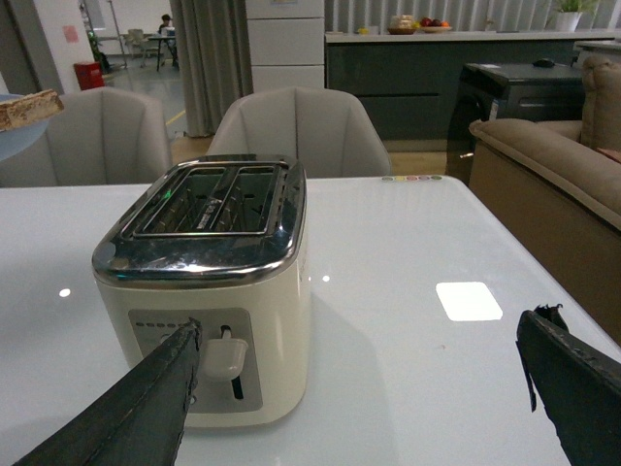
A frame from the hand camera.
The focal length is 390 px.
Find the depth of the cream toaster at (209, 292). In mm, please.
Close to 249 mm.
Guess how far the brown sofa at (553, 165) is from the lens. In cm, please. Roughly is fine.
I'd say 120 cm.
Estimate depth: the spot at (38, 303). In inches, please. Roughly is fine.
That's 20 in.
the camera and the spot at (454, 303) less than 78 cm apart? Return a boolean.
true
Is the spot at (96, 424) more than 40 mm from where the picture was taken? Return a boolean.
true
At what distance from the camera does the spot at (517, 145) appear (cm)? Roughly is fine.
It's roughly 139 cm from the lens.
